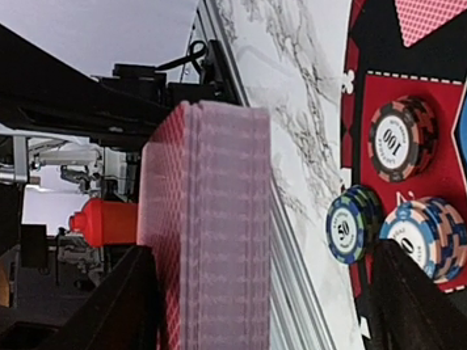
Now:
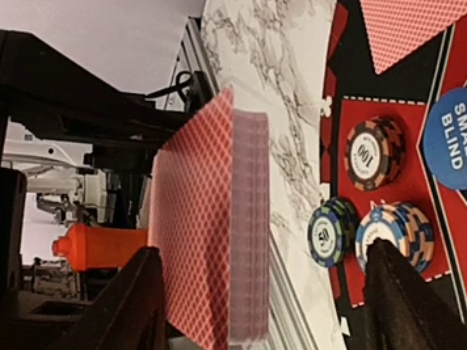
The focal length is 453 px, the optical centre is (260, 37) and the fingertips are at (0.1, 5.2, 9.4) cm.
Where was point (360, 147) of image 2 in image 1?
[386, 131]
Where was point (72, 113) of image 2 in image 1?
[30, 105]
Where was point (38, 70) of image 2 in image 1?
out of view
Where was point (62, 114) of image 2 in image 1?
[20, 106]
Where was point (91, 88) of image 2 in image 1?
[50, 75]
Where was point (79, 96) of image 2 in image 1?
[30, 85]
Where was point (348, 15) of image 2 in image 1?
out of view
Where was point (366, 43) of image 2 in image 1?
[393, 11]
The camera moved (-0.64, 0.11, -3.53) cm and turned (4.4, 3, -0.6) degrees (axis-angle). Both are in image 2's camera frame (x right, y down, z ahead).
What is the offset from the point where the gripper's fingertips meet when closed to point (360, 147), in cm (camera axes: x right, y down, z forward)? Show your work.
Match in image 1: (386, 131)
Lens distortion: small
Without the rotation = (386, 131) rotated by (-4.4, -3, 0.6) degrees = (362, 168)
Disparity in y = 168 - 147 = 21 px
Pixels from centre = 168 - 37 = 131 px
Depth = (focal length * move down - pixels from centre * move ahead) / disparity = (453 * 0.11 - 131 * (-3.53)) / 21 = (49.83 - (-462.43)) / 21 = 512.26 / 21 = 24.4 cm
Right of the camera ≈ 5.6 cm
Down from the camera ≈ 6.2 cm
From the fingertips = (right, down, depth) - fingertips = (5.6, 6.2, 24.4) - (0.1, 5.2, 9.4) = (5.5, 1.0, 15.0) cm
Between the fingers? no
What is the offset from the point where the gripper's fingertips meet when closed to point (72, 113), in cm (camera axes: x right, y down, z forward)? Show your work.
Match in image 1: (30, 105)
Lens distortion: too large to triangulate
Depth ≈ 13.9 cm
Right of the camera ≈ -6.2 cm
Down from the camera ≈ 2.5 cm
From the fingertips = (right, down, depth) - fingertips = (-6.2, 2.5, 13.9) - (0.1, 5.2, 9.4) = (-6.3, -2.7, 4.5) cm
Between the fingers? no
